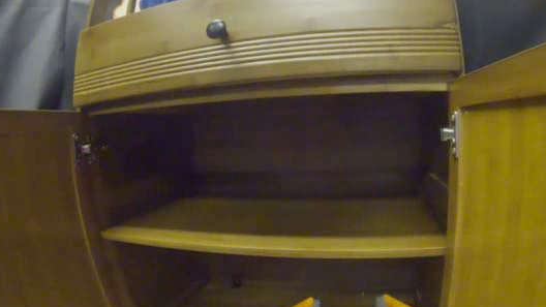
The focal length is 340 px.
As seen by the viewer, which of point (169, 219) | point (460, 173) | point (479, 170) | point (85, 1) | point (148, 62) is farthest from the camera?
point (85, 1)

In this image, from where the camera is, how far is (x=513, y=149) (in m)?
0.190

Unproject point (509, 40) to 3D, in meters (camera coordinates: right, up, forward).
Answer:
(0.535, 0.314, 0.583)

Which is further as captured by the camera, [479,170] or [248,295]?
[248,295]

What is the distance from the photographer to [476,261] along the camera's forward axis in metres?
0.253

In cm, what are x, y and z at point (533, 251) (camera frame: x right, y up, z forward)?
(16.6, -7.4, 15.6)

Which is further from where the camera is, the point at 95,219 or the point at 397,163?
the point at 397,163

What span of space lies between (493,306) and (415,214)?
0.284 meters

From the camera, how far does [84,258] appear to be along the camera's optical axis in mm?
425

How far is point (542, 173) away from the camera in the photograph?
5.96 inches

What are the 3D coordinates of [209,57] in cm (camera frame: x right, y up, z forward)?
(-7.9, 12.8, 37.1)

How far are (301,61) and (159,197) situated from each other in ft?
1.491

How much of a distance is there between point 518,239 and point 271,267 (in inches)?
25.15

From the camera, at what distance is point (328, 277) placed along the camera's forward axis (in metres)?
0.707

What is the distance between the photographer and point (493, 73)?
0.679 feet

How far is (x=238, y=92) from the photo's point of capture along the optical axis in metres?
0.376

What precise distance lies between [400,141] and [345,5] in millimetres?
363

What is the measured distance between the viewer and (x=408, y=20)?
0.307 m

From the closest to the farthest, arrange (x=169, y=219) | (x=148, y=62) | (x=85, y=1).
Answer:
(x=148, y=62)
(x=169, y=219)
(x=85, y=1)

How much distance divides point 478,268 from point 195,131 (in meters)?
0.638

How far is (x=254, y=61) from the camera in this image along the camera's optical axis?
35.5 cm

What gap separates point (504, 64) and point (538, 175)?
0.097 metres

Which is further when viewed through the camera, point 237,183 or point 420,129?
point 237,183
